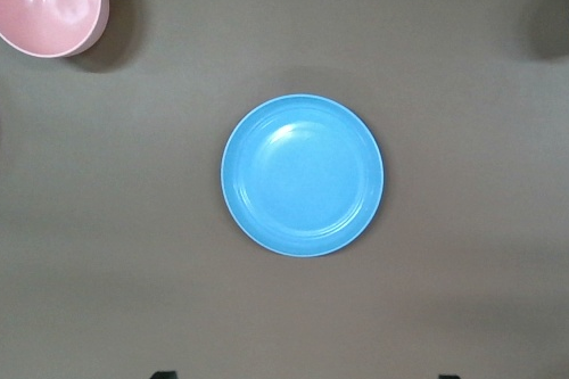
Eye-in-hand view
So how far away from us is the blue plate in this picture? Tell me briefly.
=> Approximately 55.0 centimeters.
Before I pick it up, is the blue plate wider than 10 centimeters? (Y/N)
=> Y
